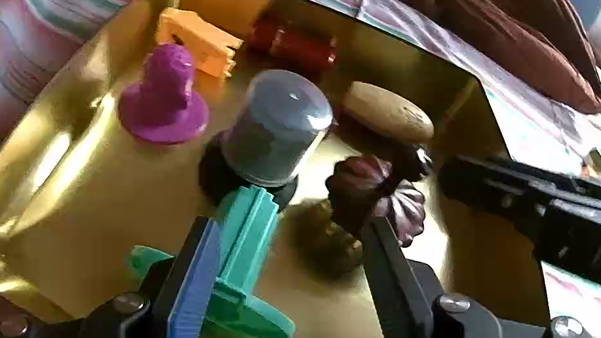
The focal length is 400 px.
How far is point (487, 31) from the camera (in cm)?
52.6
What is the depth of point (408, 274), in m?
0.087
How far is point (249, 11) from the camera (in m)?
0.317
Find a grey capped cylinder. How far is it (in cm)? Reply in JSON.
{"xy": [277, 131], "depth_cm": 17.9}
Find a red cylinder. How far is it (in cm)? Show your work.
Position in the image: (296, 47)
Endpoints: (250, 33), (332, 63)
Span in the image = √((332 − 250)² + (63 − 33)²) = 87 px
Actual span ≈ 7.0 cm
Distance from the camera = focal length × actual span / span in the image = 400 × 7.0 / 87 = 32.2 cm
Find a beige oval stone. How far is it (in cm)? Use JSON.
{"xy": [390, 111], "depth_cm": 28.8}
